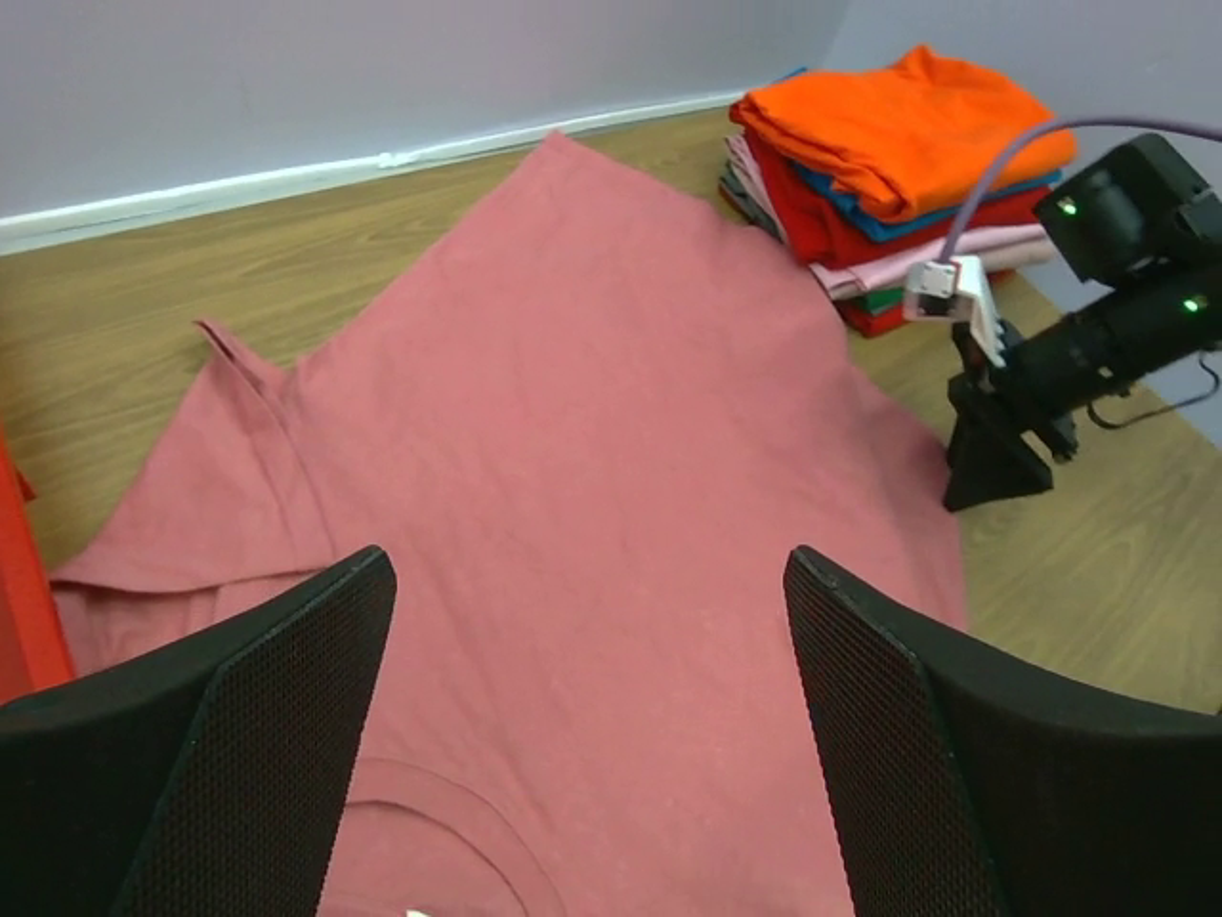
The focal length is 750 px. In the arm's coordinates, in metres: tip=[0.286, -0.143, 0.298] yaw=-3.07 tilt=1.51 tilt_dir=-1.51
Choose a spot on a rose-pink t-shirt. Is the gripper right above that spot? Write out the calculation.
Rose-pink t-shirt: at (592, 419)
Where the gripper would land: (474, 830)
Offset right in the picture ≈ 0.053 m
Offset up in the picture ≈ 0.271 m
Picture right, in the arm's axes = (cos(yaw), sin(yaw)) = (cos(-3.07), sin(-3.07)) = (-0.997, -0.072)
Picture up, in the arm's axes = (-sin(yaw), cos(yaw)) = (0.072, -0.997)
Move = offset right × picture right + offset up × picture up = 0.053 × (-0.997, -0.072) + 0.271 × (0.072, -0.997) = (-0.033, -0.274) m
New position = tip + move = (0.286, -0.143) + (-0.033, -0.274) = (0.253, -0.417) m
Distance to move = √((-0.033)² + (-0.274)²) = 0.276 m
Lined up (within 0.02 m)? 0.276 ≥ 0.02, so no
